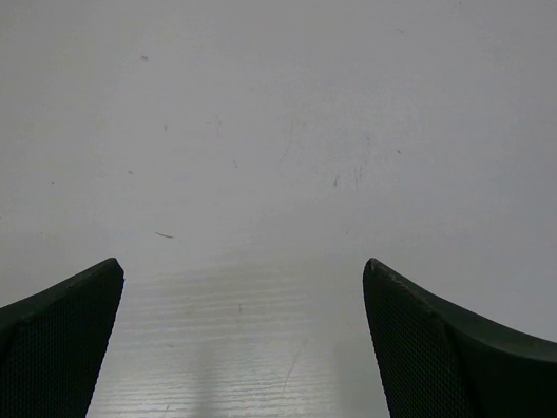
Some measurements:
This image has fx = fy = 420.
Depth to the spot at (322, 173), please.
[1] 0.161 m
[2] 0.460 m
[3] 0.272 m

3

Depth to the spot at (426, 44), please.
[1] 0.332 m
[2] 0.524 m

1

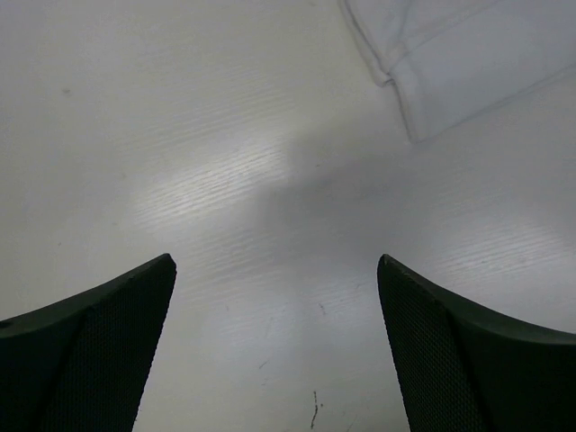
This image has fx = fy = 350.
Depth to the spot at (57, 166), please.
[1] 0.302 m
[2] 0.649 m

1

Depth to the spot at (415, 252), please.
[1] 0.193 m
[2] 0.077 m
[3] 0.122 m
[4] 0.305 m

4

